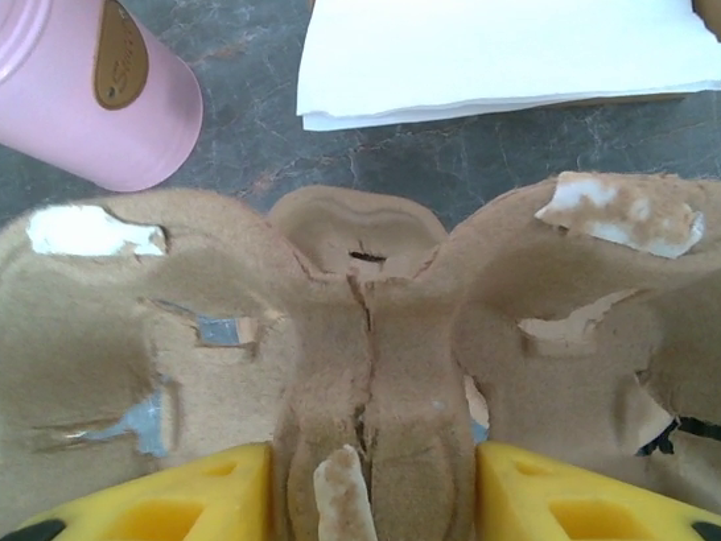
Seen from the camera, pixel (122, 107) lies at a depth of 28 cm.
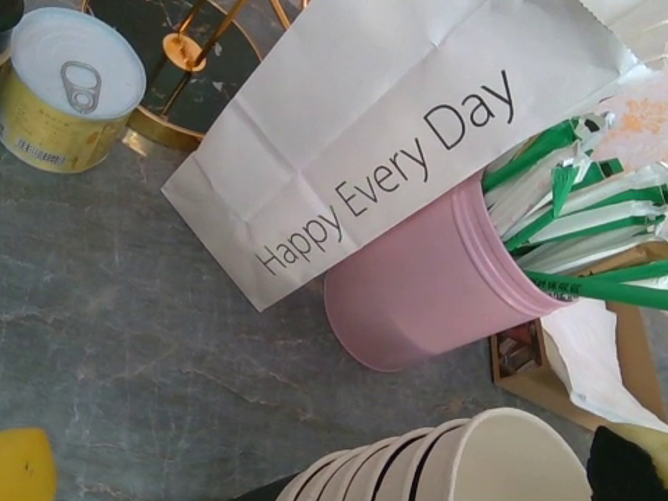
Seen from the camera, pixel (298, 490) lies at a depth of 23 cm.
